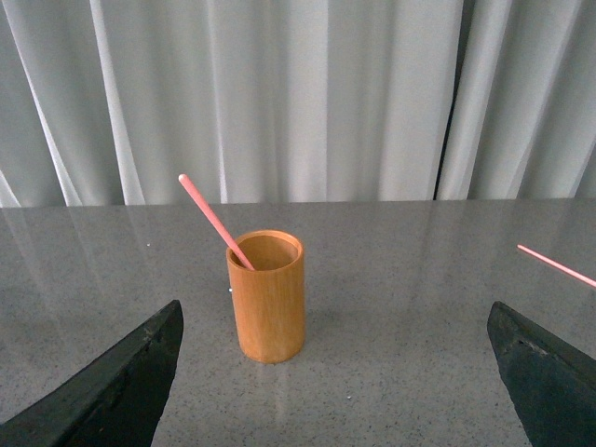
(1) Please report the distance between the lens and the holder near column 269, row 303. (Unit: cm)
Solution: ~36.1 centimeters
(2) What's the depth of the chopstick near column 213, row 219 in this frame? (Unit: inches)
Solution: ~14.0 inches
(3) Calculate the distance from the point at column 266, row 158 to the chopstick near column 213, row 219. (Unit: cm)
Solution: ~40.4 centimeters
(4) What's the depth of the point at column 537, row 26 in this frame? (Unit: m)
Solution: ~0.633 meters
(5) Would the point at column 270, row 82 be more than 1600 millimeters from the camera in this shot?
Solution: no
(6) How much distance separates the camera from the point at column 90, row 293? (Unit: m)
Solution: ~0.516 meters
